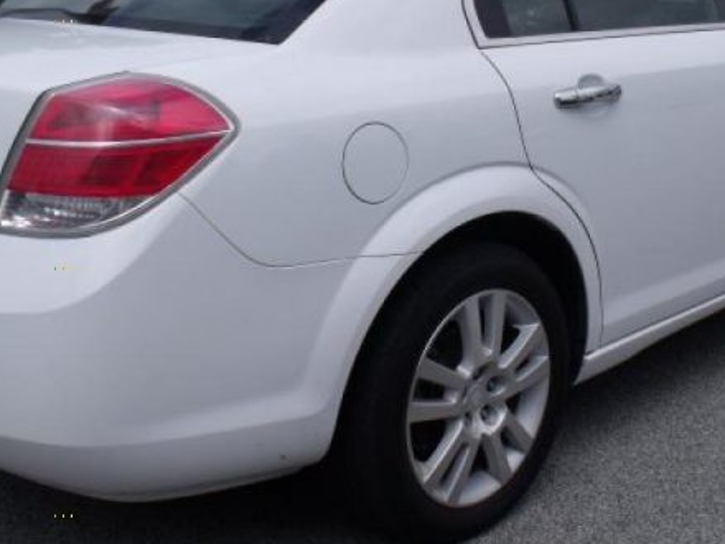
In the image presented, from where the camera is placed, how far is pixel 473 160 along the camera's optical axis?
114 inches

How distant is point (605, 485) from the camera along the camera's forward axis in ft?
11.0

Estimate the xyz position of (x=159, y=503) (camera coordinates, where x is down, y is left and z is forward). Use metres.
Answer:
(0.55, 0.49, 3.29)

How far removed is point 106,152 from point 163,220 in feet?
0.54

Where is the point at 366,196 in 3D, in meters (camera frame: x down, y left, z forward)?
(-0.15, -0.01, 2.68)

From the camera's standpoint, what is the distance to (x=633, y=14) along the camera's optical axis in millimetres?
3503

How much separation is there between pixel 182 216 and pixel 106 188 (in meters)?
0.15

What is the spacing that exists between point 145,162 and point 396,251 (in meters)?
0.56

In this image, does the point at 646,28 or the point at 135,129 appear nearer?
the point at 135,129

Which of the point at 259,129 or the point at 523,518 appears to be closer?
the point at 259,129

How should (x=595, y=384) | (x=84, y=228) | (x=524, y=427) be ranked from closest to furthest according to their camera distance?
1. (x=84, y=228)
2. (x=524, y=427)
3. (x=595, y=384)

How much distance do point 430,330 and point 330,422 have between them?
0.30 meters

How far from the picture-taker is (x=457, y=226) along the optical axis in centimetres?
285

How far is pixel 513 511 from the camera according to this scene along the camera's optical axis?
126 inches

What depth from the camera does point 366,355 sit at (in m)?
2.78

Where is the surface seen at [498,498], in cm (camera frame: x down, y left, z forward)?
(52, -31, 311)

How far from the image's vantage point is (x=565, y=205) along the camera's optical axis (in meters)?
3.13

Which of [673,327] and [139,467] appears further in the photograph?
[673,327]

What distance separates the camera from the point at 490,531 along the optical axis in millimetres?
3119

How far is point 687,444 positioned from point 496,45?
4.07 ft

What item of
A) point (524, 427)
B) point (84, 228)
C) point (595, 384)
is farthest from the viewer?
point (595, 384)

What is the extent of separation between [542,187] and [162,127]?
3.20 feet

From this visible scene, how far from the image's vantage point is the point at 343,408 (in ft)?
9.16
